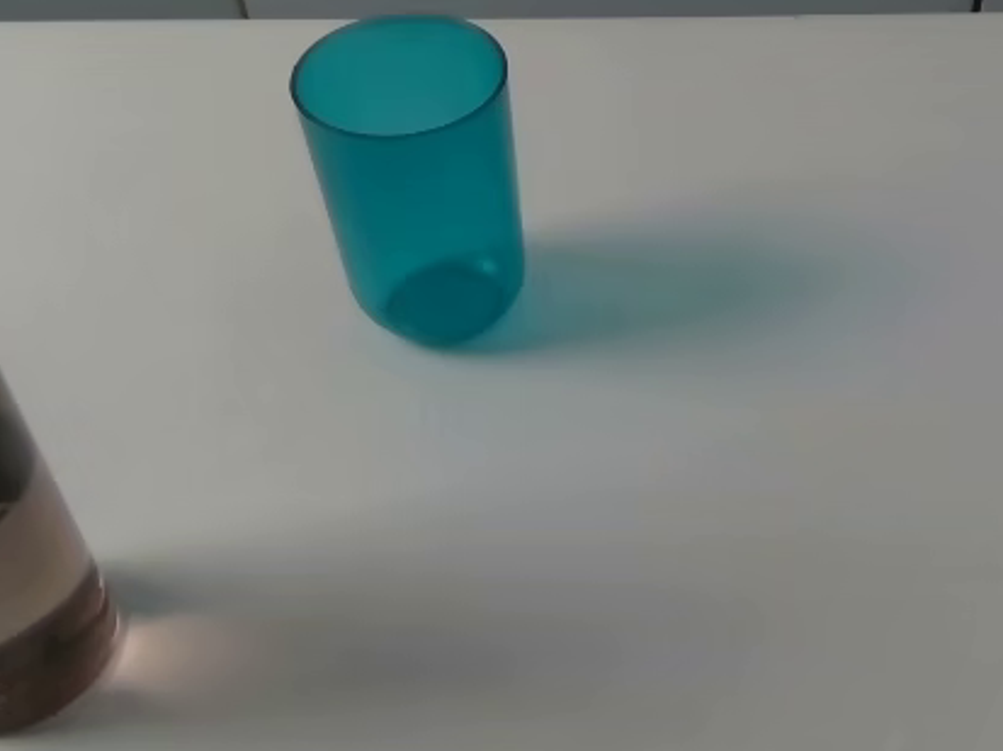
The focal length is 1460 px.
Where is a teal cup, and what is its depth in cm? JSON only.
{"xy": [414, 178], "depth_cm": 47.3}
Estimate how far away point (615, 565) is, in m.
0.46
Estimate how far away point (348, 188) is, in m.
0.48
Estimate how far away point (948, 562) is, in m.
0.45
